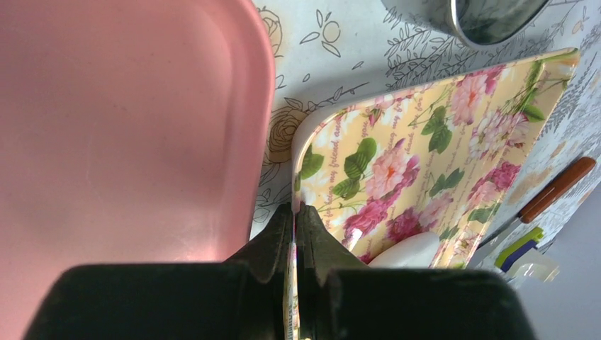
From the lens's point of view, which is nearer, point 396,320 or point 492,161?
point 396,320

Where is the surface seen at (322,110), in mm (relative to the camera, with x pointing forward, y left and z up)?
(125, -8, 26)

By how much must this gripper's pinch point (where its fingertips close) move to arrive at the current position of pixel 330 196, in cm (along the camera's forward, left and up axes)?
(1.1, -1.7, 0.6)

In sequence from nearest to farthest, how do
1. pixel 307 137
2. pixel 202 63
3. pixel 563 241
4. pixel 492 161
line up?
pixel 202 63 < pixel 307 137 < pixel 492 161 < pixel 563 241

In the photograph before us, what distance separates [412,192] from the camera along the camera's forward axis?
206 millimetres

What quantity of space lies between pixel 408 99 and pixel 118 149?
5.07 inches

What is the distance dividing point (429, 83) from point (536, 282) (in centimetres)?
80.8

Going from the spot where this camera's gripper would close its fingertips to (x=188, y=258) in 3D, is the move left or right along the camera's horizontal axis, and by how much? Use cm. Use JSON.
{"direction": "left", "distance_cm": 4.8}

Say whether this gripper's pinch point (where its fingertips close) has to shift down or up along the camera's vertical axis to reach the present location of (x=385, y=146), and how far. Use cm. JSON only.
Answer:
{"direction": "up", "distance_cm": 3.3}

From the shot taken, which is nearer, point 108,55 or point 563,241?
point 108,55

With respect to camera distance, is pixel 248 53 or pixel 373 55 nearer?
pixel 248 53

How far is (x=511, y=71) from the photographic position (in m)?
0.190

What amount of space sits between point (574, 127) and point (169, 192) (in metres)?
0.396

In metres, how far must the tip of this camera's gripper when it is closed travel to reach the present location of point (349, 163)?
0.036

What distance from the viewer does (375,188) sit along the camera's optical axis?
17.9 cm

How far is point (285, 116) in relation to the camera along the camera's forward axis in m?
0.123

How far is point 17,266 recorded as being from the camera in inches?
3.83

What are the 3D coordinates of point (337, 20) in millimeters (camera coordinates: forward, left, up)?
(111, -13, 56)

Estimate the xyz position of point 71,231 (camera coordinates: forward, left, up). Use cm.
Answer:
(10.0, 7.7, -1.9)

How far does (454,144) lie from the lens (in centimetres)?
20.2

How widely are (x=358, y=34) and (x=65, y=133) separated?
0.104 m

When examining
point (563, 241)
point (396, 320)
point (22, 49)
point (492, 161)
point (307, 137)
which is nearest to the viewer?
point (396, 320)

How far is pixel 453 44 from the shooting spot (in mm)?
151

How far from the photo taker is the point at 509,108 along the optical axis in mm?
218

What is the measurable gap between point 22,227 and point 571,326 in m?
0.950

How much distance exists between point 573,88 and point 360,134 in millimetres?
238

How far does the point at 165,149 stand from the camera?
0.336 ft
